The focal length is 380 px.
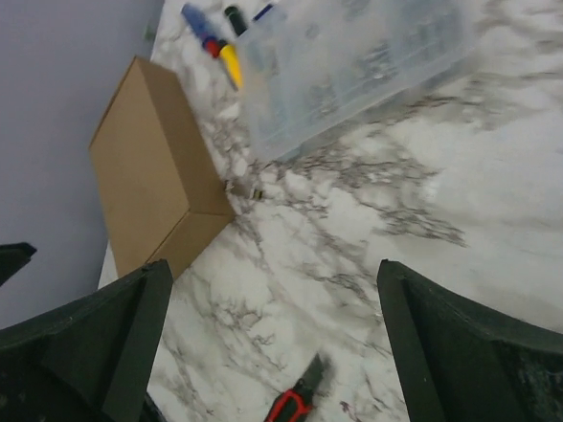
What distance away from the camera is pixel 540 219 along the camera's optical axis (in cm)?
23.0

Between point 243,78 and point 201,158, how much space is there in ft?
0.393

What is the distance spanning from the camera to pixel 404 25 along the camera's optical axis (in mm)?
267

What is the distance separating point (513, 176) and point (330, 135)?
0.514ft

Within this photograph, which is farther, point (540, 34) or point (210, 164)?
point (210, 164)

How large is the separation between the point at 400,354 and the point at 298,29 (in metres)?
0.311

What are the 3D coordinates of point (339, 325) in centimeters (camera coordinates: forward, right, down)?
(32.5, 5.1, 10.0)

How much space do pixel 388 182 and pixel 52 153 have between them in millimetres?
562

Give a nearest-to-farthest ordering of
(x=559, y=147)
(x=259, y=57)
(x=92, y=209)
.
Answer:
(x=559, y=147)
(x=259, y=57)
(x=92, y=209)

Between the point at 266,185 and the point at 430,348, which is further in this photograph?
the point at 266,185

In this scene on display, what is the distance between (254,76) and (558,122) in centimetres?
25.4

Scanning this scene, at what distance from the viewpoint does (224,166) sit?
17.87 inches

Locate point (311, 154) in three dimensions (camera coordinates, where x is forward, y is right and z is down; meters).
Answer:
(0.361, 0.029, -0.054)

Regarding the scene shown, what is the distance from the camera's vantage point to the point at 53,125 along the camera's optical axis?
60.3cm

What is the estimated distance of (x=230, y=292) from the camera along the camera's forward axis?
42.8 cm

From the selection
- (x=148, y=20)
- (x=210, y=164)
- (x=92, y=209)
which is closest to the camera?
(x=210, y=164)

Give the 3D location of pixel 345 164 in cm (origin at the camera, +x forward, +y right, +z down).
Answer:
(33.4, 5.7, -4.2)

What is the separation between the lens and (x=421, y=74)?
25.4cm

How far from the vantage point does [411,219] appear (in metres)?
0.288

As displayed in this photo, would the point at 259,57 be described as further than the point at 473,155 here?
Yes

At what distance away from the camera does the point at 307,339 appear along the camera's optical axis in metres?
0.347

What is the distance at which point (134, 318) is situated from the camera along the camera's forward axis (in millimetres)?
114

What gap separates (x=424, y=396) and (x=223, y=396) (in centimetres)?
38.0
